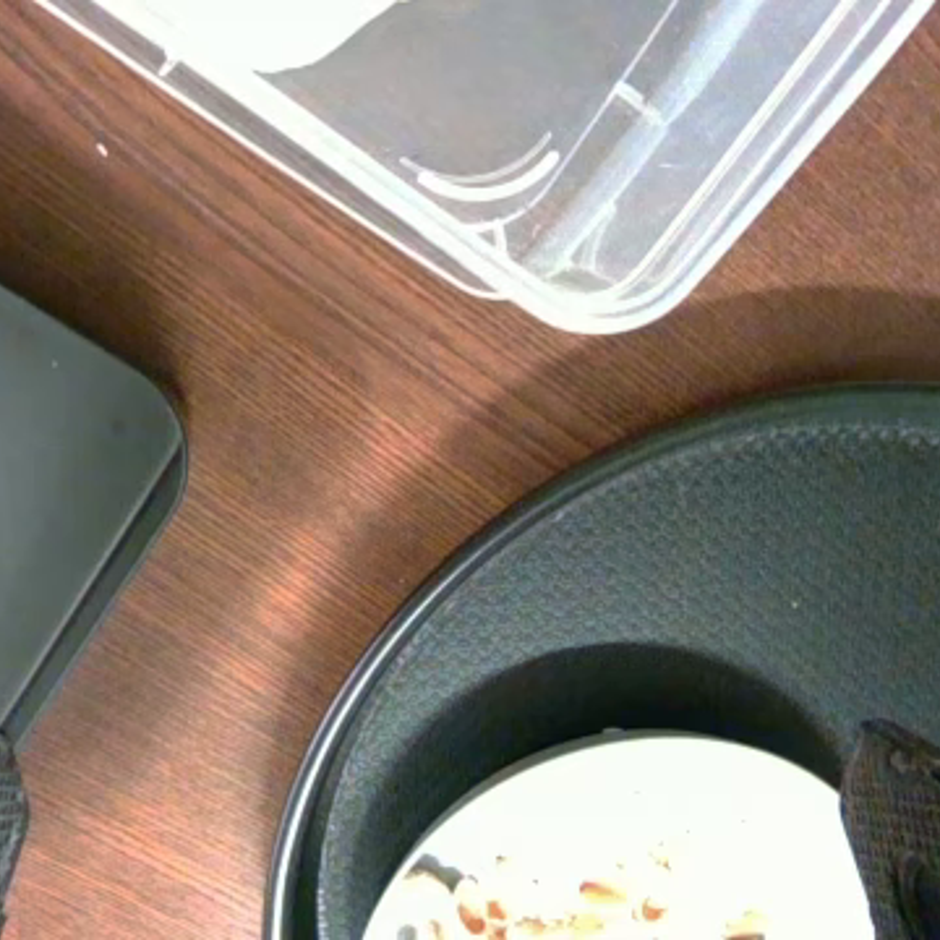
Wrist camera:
Lining my fingers up with the round black tray near 912,557 takes a sideways move of 15.4 cm right.
The forward distance from the fingertips along the gripper's axis to the round black tray near 912,557 is 16.4 cm.
